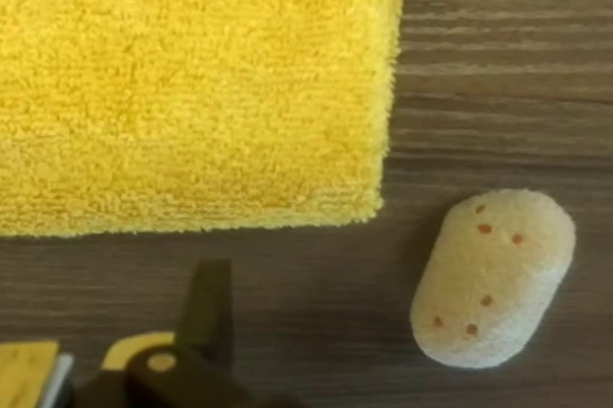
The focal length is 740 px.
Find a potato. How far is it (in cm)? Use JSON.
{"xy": [506, 240], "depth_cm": 22.5}
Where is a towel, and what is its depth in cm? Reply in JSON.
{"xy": [38, 35], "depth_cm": 20.6}
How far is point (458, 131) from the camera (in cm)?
23.6
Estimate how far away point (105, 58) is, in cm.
20.9
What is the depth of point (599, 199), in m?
0.25
